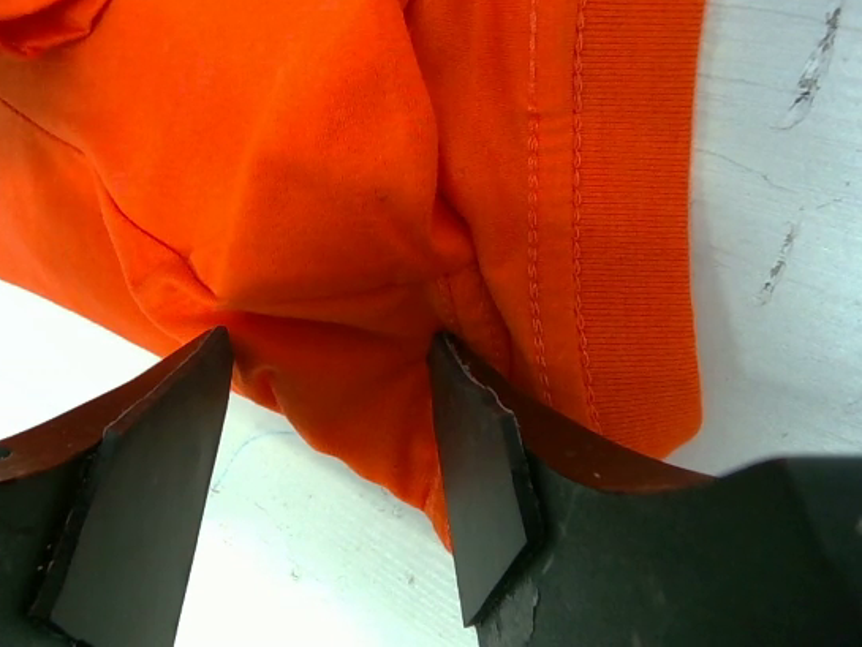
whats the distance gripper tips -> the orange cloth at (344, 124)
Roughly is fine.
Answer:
The distance from the fingertips to the orange cloth at (344, 124) is 5 centimeters.
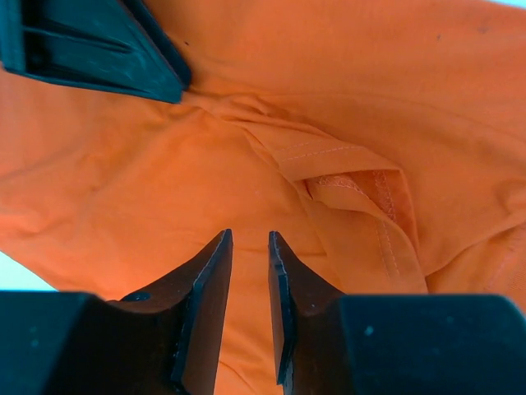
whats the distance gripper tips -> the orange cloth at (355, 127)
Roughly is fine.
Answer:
The distance from the fingertips to the orange cloth at (355, 127) is 9 centimeters.
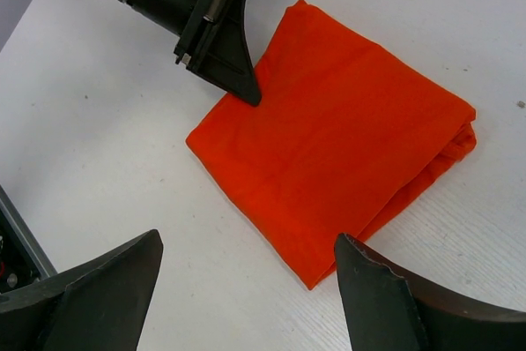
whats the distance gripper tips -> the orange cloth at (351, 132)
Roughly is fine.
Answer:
The distance from the fingertips to the orange cloth at (351, 132) is 21 centimeters.
